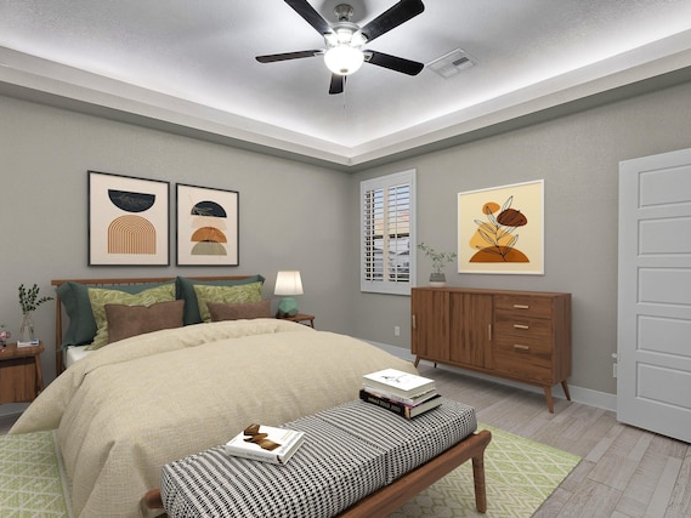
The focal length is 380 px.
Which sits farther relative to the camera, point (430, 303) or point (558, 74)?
point (430, 303)

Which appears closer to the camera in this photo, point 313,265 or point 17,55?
point 17,55

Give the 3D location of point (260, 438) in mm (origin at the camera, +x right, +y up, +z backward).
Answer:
(-304, -646, -1377)

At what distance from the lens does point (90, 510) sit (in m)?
1.32

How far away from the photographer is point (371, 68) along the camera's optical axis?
3.13 meters

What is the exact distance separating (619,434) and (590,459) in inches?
20.7

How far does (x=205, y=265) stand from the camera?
13.1 ft

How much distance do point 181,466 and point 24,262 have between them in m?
2.73

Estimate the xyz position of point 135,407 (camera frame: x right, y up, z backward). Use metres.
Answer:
(-0.84, -0.59, -1.55)

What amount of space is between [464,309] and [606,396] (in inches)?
50.7

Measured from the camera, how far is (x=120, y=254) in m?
3.47

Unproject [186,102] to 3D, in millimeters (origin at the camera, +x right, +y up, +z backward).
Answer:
(-1508, 1489, -3654)

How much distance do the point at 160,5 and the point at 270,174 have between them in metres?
2.23

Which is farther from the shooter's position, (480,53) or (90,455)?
(480,53)

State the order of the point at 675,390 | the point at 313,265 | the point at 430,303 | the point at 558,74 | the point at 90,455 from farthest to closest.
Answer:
1. the point at 313,265
2. the point at 430,303
3. the point at 558,74
4. the point at 675,390
5. the point at 90,455

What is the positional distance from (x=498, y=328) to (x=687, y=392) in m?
1.28

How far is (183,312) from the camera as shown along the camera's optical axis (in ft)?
11.4

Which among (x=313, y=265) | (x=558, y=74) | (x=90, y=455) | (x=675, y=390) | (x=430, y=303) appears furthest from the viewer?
(x=313, y=265)

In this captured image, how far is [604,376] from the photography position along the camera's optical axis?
10.1ft

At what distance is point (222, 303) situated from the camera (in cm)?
350

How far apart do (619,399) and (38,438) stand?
162 inches

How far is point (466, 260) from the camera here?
13.2ft

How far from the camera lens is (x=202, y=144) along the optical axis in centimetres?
400
